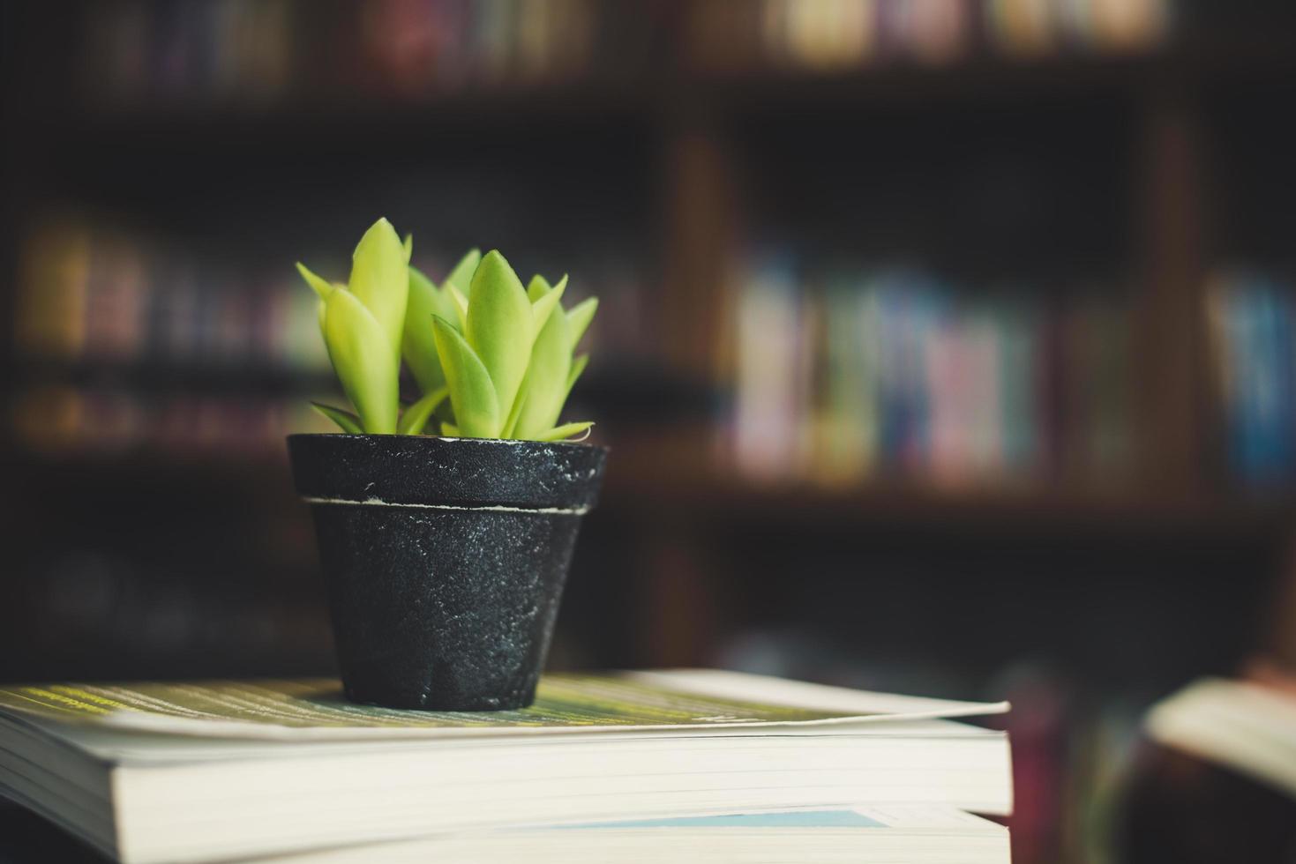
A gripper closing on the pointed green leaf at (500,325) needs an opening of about 0.015m.
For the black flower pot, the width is 0.062m.
